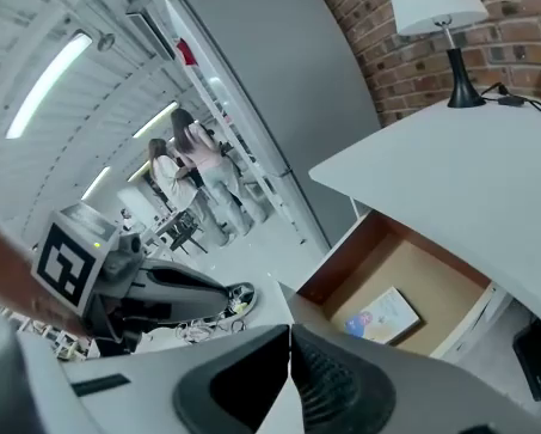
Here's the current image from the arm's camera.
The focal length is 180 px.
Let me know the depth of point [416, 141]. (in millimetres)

around 236 mm

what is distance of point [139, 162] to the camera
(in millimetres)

around 4190 mm

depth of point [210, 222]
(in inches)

around 96 in

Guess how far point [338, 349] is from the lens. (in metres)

around 0.06 m

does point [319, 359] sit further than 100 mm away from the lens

no

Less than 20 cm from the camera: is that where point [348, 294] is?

no

